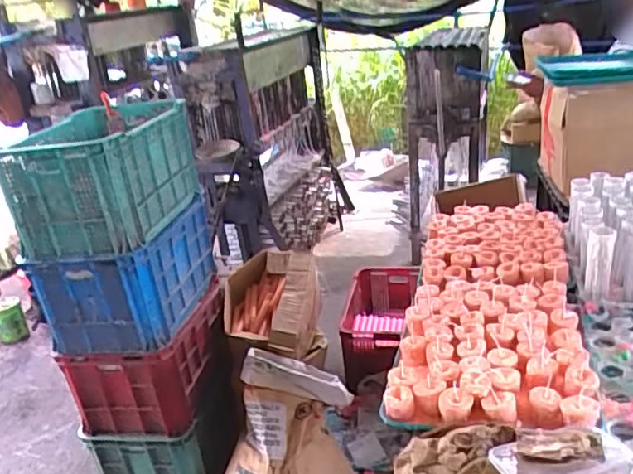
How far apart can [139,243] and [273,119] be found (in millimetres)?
1285

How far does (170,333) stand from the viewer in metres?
1.444

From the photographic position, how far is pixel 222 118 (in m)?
2.283

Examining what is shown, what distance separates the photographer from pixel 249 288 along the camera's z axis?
74.37 inches

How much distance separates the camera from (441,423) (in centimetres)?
91.1

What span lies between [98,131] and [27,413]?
1.109 meters

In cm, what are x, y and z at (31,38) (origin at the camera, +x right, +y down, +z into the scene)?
(-117.3, -81.8, 240.7)

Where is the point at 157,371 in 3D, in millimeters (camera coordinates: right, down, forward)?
(-395, 334, 1448)

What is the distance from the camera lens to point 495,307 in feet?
3.674

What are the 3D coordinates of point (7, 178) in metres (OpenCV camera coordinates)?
(-0.715, -0.135, 1.349)

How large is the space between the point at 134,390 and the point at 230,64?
126.8 centimetres

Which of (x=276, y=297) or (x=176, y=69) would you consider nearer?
(x=276, y=297)

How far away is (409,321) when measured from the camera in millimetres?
1123

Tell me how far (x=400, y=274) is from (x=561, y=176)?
2.281ft

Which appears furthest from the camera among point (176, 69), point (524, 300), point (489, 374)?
point (176, 69)

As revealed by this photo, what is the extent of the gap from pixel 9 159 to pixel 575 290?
1273 mm

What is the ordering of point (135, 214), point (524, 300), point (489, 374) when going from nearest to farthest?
point (489, 374) → point (524, 300) → point (135, 214)

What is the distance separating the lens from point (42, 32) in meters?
2.440

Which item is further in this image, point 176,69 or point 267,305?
point 176,69

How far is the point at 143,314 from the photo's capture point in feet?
4.542

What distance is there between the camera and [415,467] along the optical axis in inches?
33.38

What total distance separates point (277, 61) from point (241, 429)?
5.972 ft

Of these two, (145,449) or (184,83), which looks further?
(184,83)
